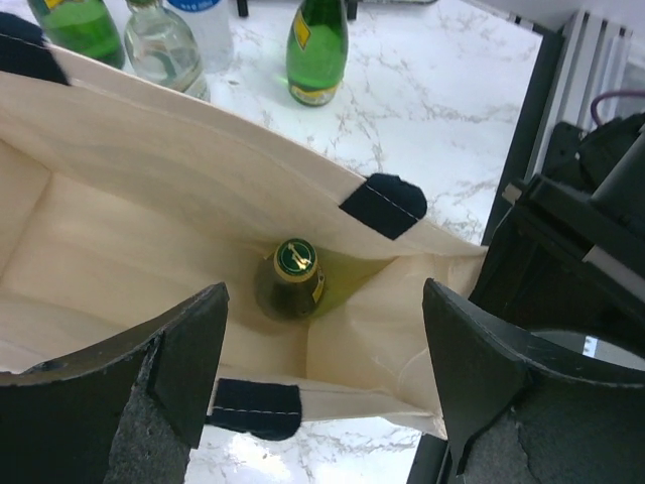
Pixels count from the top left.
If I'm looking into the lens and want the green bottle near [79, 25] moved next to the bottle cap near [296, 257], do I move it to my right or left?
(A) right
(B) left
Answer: B
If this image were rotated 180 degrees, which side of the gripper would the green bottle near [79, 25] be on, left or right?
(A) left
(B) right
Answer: B
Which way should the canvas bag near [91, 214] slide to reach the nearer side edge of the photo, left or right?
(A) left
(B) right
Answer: A
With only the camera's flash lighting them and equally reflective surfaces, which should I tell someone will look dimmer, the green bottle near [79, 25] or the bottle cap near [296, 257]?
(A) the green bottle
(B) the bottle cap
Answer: A
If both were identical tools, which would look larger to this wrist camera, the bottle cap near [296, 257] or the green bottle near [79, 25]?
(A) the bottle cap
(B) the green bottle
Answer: A
